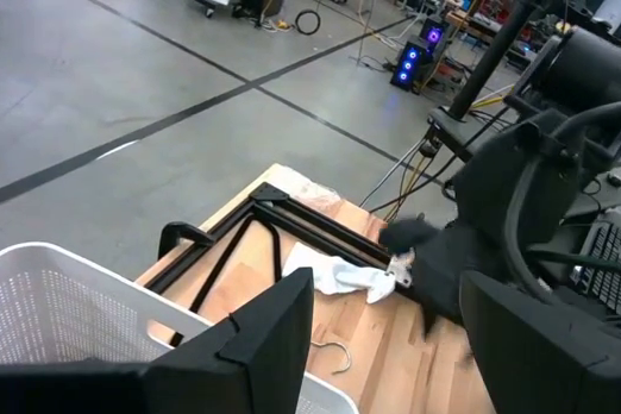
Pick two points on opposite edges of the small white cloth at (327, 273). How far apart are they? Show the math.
Physical span ≈ 19.0 cm
Edges: (287, 260), (389, 294)
Apparent span = √((389 - 287)² + (294 - 260)²) = 108 px
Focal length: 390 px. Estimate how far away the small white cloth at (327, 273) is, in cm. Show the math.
Depth = focal length × physical span / apparent span = 390 × 19.0 / 108 = 68.6 cm
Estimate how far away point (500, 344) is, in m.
0.083
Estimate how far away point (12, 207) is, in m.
1.510
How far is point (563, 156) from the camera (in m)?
0.246
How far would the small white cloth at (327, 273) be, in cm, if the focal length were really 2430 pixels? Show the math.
Depth = focal length × physical span / apparent span = 2430 × 19.0 / 108 = 427.5 cm
